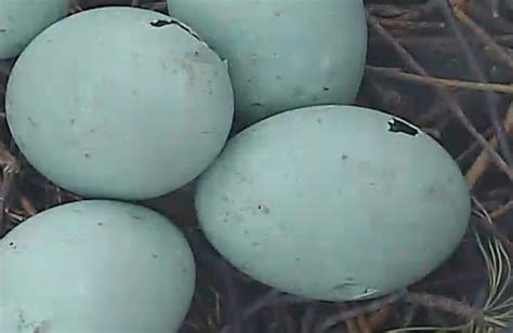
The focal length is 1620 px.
Input: Work out how far the egg at pixel (333, 202) is from the camera's viewpoint. Measure in cm. Number only.
Output: 36.3
Input: What's the depth to the spot at (231, 28)? Measure in cm. Number only.
Output: 37.7
Input: Give me the range from the camera to the spot at (496, 91). Measure in cm. Number only.
Output: 40.4
Input: distance camera the spot at (300, 183)
Measure in cm. Number only.
Output: 36.4
Input: Please report the distance between the lens and the spot at (225, 238). Measure in cm. Number only.
Output: 37.2
Input: how far is the spot at (225, 238) from the egg at pixel (333, 202) in real life
Measure in cm. Number only.
Output: 2.7
